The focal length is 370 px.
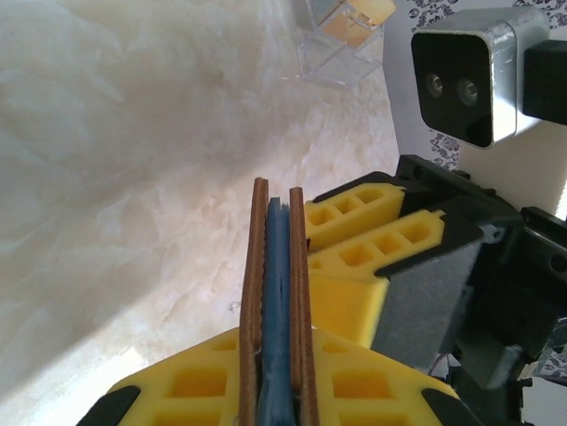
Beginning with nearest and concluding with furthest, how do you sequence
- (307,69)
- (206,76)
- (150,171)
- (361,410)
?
(361,410) → (150,171) → (206,76) → (307,69)

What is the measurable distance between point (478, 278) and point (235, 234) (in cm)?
15.4

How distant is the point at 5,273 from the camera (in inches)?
5.40

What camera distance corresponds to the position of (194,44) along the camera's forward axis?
0.230m

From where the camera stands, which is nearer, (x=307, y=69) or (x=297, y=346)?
(x=297, y=346)

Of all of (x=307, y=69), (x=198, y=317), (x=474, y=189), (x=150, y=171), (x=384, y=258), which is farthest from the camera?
(x=307, y=69)

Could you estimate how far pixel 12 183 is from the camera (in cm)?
14.2

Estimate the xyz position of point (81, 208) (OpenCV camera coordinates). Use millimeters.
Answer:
(-92, -2, 163)

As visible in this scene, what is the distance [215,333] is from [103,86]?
0.500 feet

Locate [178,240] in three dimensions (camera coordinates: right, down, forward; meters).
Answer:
(-0.060, 0.016, 0.209)

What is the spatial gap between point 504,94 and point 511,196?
0.160 ft

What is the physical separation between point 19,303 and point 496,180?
0.652 feet

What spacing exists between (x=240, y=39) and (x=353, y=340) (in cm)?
23.1

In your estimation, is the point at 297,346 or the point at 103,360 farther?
the point at 103,360

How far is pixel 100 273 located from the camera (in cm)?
16.8

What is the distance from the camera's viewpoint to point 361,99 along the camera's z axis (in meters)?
0.467

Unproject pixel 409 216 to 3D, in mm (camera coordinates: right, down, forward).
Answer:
(47, 1, 136)

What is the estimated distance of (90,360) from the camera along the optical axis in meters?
0.161

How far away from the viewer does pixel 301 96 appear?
1.115 feet

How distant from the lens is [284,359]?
6.2 cm

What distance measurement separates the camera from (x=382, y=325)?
0.125 metres

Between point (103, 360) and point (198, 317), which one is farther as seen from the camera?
point (198, 317)

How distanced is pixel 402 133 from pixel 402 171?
1.591 feet
